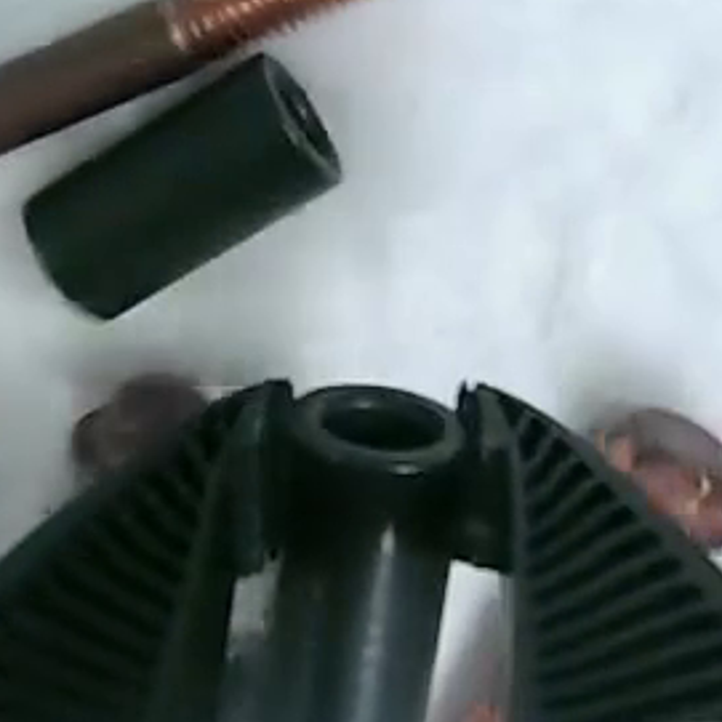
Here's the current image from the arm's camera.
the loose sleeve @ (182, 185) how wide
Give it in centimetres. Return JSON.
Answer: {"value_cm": 1.7}
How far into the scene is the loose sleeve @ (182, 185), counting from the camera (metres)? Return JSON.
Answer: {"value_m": 0.135}
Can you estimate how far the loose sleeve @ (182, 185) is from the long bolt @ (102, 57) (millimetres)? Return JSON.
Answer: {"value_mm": 17}
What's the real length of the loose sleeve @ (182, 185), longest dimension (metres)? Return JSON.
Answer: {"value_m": 0.036}
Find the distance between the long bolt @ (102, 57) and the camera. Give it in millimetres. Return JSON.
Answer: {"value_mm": 136}
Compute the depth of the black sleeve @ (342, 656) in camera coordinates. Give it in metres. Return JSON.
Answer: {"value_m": 0.122}
